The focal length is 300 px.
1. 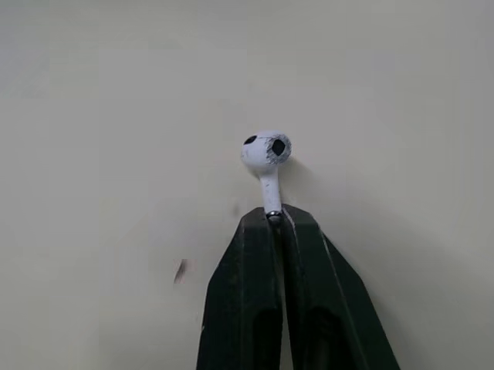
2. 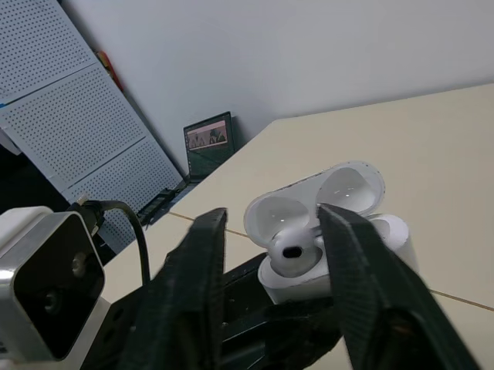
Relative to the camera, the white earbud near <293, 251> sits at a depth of 10.0 cm.
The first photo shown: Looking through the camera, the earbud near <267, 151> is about 9.7 cm away.
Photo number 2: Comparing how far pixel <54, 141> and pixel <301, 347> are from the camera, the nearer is pixel <301, 347>.
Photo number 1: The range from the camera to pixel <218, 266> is 6.9 cm.
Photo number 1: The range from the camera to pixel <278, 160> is 9.8 cm.
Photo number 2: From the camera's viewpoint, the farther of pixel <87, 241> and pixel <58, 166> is pixel <58, 166>.
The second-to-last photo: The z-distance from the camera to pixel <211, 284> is 6.6 cm.
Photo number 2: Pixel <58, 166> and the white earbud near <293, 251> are 117.0 cm apart.
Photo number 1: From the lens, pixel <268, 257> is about 6.9 cm away.
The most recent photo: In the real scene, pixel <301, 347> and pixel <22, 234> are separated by 10.5 cm, point to point.
